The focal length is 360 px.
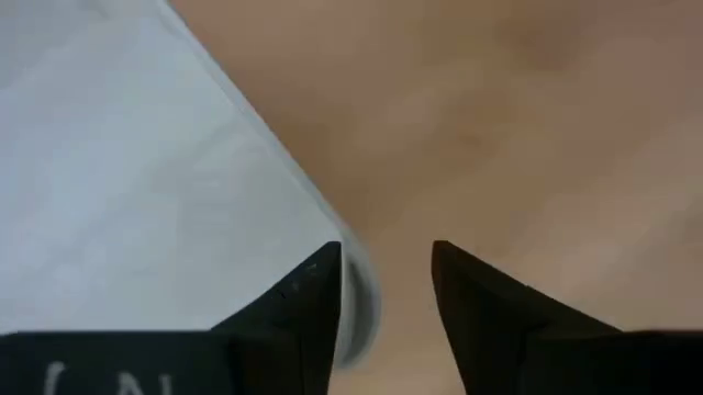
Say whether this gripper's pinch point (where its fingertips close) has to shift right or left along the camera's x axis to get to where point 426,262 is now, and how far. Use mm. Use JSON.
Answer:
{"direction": "right", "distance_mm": 24}

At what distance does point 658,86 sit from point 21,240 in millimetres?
284

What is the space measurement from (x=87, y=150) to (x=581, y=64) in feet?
0.692

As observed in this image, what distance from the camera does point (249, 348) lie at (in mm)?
40

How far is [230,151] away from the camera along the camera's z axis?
0.145 metres

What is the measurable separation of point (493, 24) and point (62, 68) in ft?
0.559

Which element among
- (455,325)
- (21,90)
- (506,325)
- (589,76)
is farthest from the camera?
(589,76)

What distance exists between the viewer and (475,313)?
0.254ft

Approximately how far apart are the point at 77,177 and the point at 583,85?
21.8cm

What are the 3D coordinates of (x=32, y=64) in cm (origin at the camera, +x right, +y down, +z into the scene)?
(-11.8, -5.0, 13.0)

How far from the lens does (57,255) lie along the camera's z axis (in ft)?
0.471

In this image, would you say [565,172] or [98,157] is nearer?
[98,157]

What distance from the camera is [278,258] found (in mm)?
158

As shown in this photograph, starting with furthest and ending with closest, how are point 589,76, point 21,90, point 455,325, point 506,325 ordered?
point 589,76
point 21,90
point 455,325
point 506,325

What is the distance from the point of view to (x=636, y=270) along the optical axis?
0.598 ft

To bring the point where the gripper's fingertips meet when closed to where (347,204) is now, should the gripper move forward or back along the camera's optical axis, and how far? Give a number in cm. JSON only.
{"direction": "forward", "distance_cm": 4.6}

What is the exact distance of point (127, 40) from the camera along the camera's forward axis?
132 millimetres

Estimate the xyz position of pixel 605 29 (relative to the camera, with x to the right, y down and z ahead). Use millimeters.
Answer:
(111, -76, 156)

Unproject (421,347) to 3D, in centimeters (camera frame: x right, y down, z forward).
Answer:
(3.3, 7.2, 17.4)

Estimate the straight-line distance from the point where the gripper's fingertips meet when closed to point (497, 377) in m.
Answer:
0.047

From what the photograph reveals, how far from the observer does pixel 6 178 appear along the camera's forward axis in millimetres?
135

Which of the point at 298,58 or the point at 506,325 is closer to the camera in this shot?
the point at 506,325

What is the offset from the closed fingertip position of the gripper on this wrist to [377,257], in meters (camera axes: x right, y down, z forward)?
(0.000, 0.007, 0.053)

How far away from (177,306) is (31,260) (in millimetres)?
59

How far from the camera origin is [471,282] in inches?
3.08
